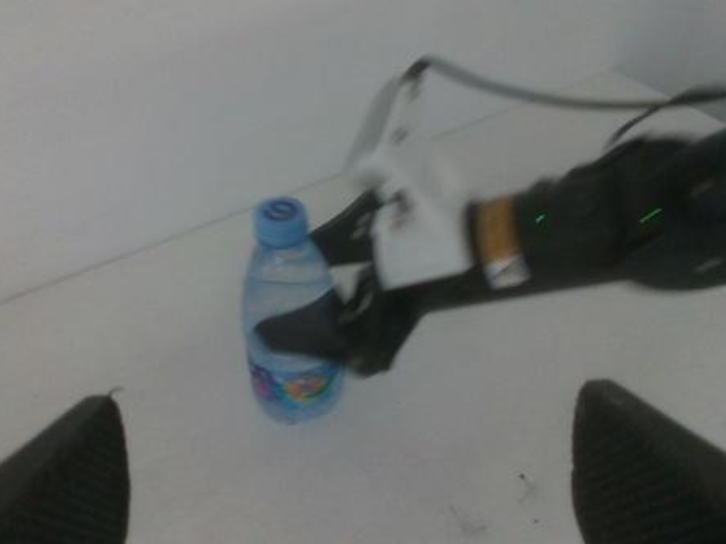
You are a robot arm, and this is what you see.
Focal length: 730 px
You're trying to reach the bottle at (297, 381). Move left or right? left
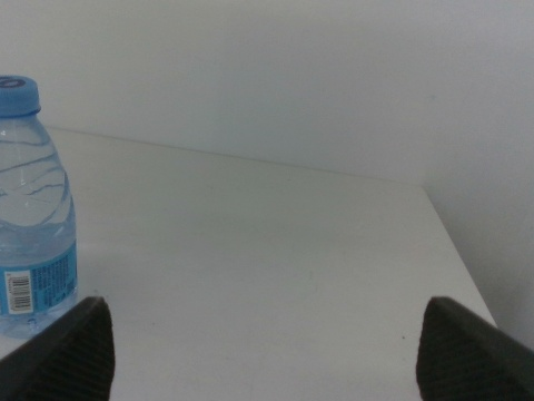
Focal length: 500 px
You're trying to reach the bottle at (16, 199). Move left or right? left
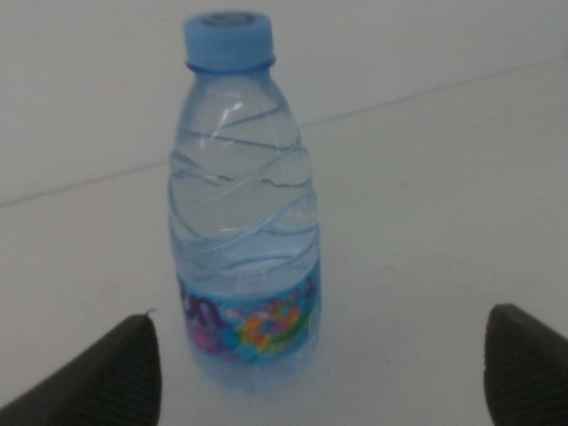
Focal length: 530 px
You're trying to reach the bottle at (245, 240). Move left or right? left
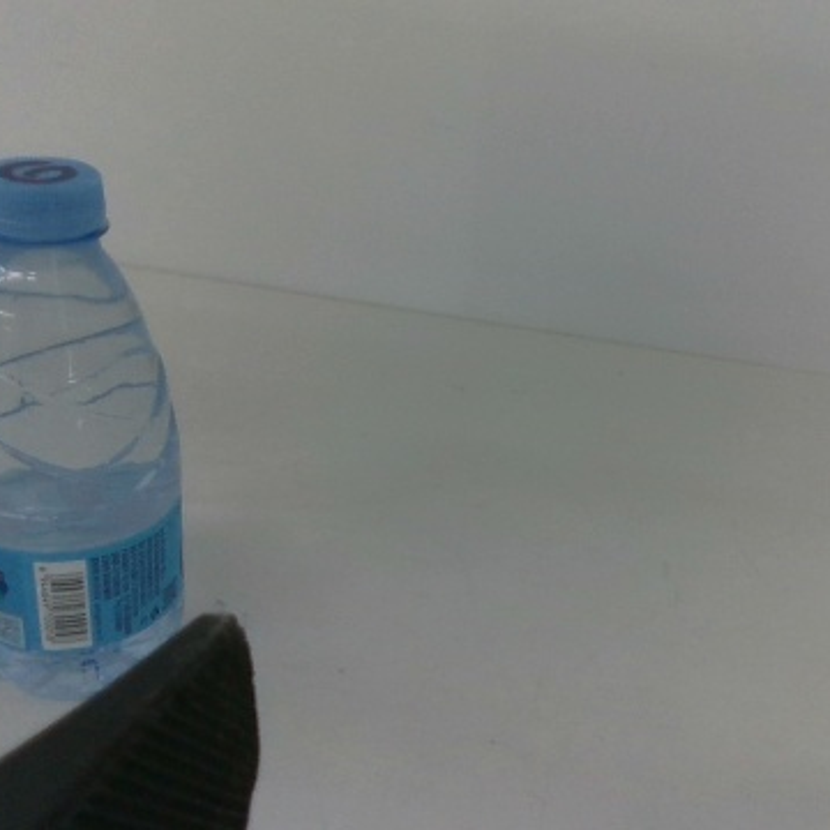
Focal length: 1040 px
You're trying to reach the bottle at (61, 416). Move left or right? left
